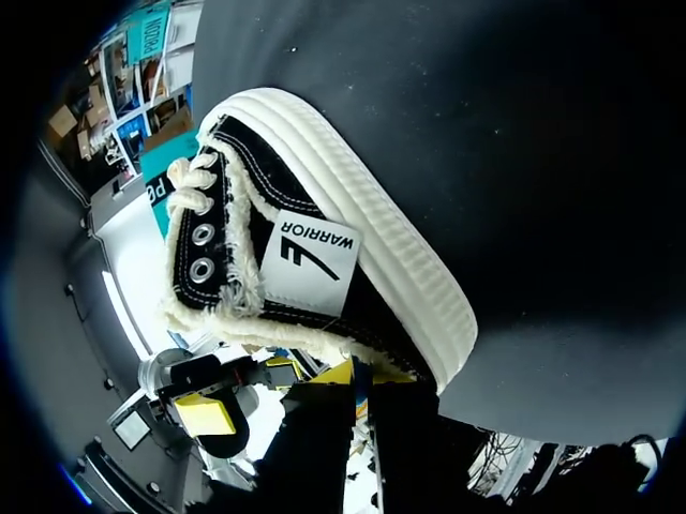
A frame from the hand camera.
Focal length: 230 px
The spot at <432, 339> appears at a camera distance of 9 centimetres.
When the spot at <411, 135> and the spot at <455, 359> are compared by distance to the camera, the closer is the spot at <411, 135>.
Along the camera's viewing axis, the spot at <204, 203> is 9 centimetres out.
The camera's distance to the spot at <251, 241> comes out to 9 centimetres.
